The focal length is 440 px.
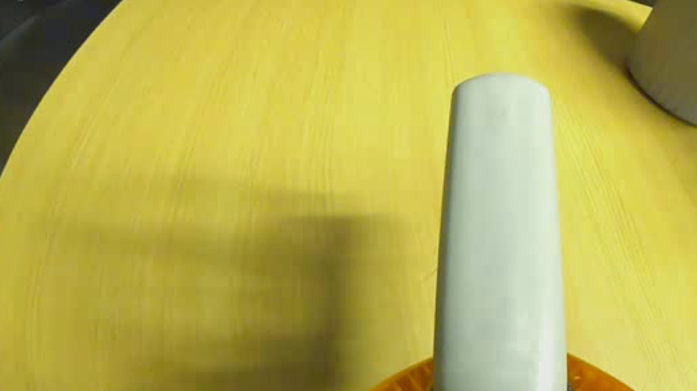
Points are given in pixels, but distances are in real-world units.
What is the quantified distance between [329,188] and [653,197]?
0.28 m

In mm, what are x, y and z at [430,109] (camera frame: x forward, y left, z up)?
(358, -69, 85)

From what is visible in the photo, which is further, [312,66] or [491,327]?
[312,66]

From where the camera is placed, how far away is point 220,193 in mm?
292

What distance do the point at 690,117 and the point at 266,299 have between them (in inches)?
19.51

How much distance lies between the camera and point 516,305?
106 millimetres

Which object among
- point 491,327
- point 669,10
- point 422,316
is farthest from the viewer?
point 669,10

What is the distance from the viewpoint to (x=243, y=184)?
29.9 centimetres

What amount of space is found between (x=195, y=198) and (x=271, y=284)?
8.8 centimetres

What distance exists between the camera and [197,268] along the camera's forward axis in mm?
258

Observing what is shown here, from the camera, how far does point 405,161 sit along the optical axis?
0.32 metres

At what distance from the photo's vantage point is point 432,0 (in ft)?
1.57

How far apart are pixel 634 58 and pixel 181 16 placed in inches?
21.69

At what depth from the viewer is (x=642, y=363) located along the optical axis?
0.721 ft

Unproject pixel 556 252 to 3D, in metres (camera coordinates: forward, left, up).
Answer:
(0.114, -0.060, -0.020)

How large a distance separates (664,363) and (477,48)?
0.39 meters

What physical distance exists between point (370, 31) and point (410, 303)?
32.0cm

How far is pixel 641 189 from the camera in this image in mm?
317

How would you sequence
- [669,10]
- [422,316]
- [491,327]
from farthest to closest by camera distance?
[669,10] > [422,316] > [491,327]

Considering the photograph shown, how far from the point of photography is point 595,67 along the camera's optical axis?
428 mm

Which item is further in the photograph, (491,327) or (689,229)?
(689,229)

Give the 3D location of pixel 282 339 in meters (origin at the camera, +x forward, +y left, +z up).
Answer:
(0.235, 0.043, -0.092)
